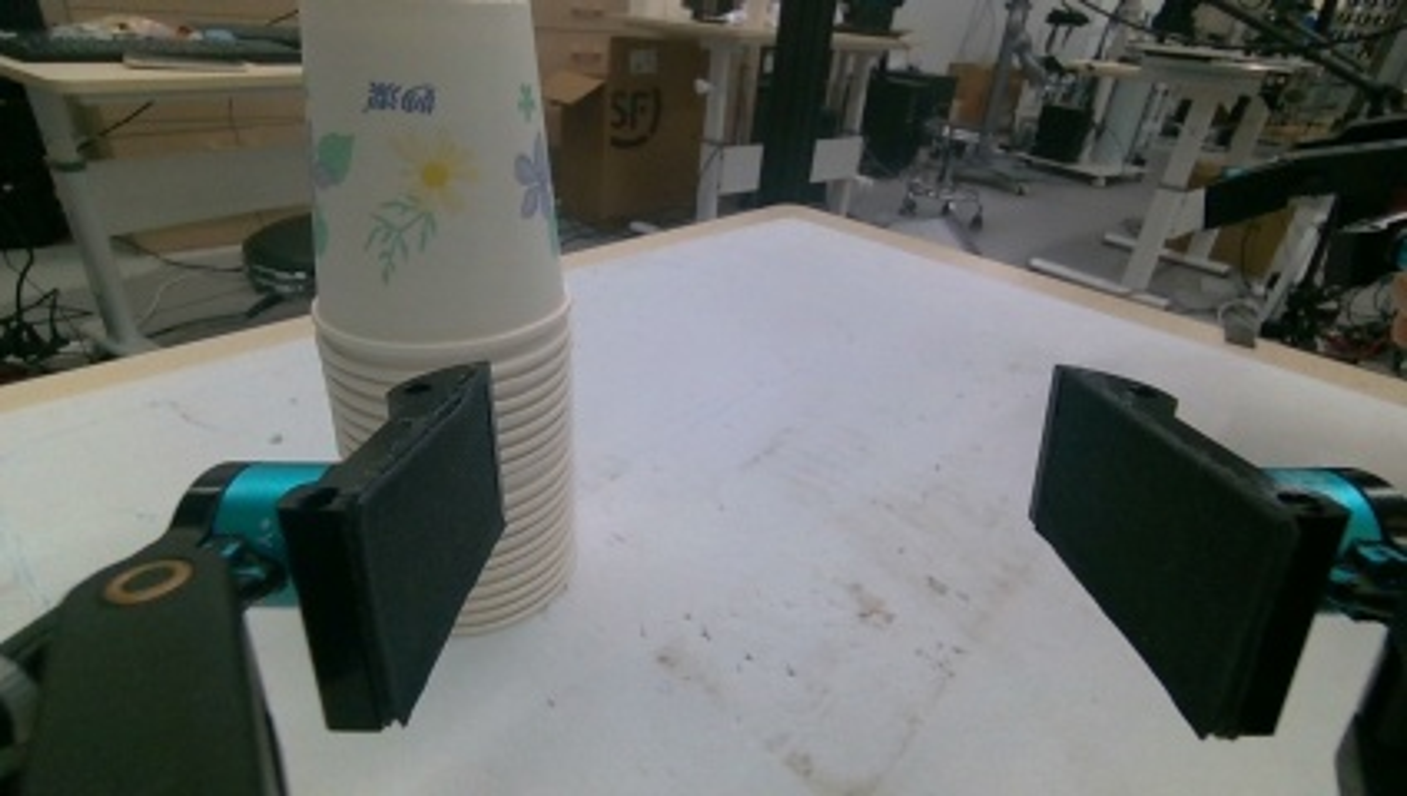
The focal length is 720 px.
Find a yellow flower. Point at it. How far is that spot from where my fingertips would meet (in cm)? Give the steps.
Where the fingertips would meet: at (765, 445), depth ≈ 11.4 cm
Yellow flower: at (436, 157), depth ≈ 16.6 cm
Forward = object depth - fingertip depth = 16.6 - 11.4 = 5.2 cm
Right of the fingertips ≈ -7.1 cm
Down from the fingertips ≈ -6.3 cm
Total distance = √(forward² + right² + down²) = √(5.2² + (-7.1)² + (-6.3)²) = 10.8 cm
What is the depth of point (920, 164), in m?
4.159
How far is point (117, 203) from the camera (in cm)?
143.7
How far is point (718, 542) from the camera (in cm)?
28.1
